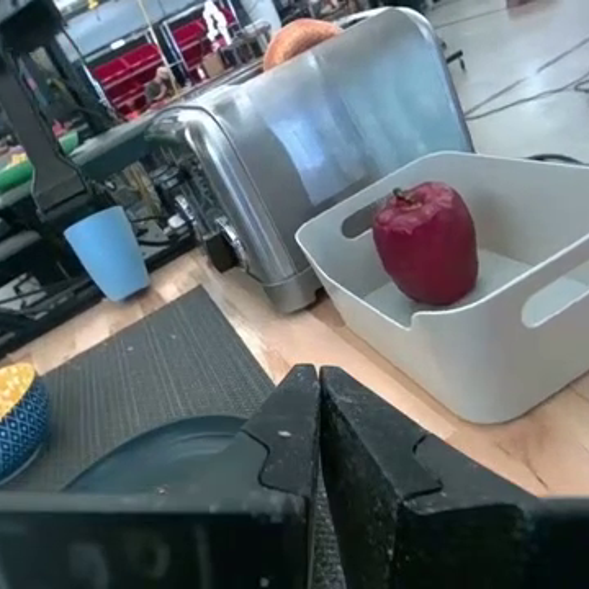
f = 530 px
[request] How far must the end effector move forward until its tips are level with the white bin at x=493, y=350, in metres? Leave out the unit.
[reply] 0.12
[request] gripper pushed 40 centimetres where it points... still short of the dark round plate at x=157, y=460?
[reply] no
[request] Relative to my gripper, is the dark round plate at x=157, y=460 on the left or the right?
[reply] left
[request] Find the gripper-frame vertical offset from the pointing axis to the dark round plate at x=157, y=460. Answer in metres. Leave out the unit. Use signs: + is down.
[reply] 0.16
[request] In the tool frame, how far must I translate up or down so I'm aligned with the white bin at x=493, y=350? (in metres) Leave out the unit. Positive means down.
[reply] 0.05
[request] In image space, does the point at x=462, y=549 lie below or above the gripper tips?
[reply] below
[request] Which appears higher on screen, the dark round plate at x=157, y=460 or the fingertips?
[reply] the fingertips
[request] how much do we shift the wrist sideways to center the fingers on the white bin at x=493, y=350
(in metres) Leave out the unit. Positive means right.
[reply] 0.09
